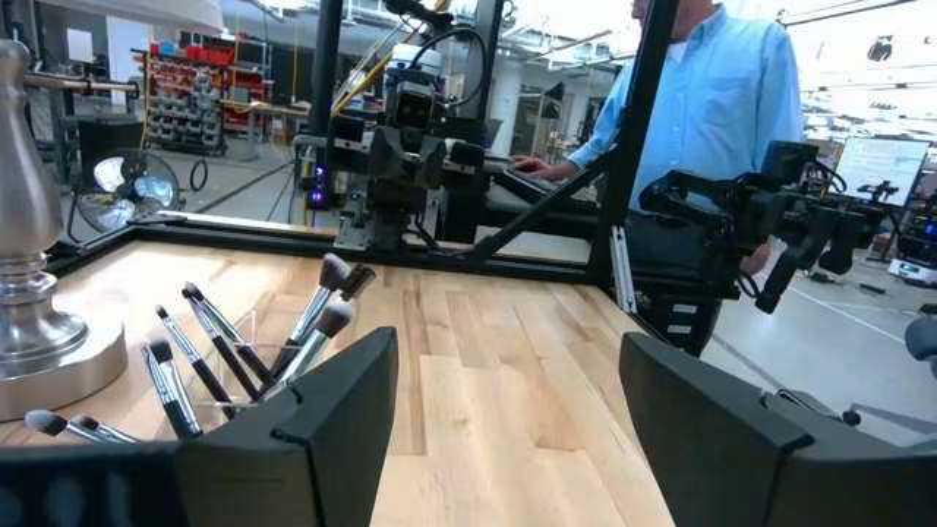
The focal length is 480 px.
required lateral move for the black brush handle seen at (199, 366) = Left
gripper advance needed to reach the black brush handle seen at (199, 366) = 13.7 cm
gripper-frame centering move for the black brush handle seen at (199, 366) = Left: 16.7 cm, down: 8.9 cm
